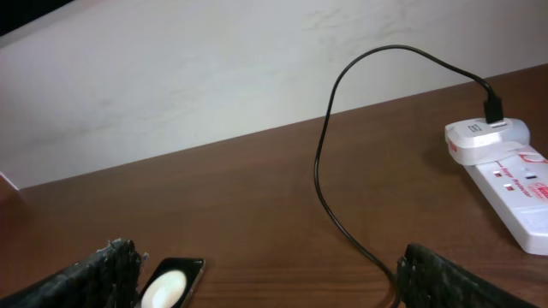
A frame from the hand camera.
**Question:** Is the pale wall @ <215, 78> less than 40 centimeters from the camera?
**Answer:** No

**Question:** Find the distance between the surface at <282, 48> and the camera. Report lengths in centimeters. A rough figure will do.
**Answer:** 56 centimeters

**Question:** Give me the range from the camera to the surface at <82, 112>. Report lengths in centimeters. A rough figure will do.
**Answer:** 71 centimeters

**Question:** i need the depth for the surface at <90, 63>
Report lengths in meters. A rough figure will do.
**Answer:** 0.64 meters

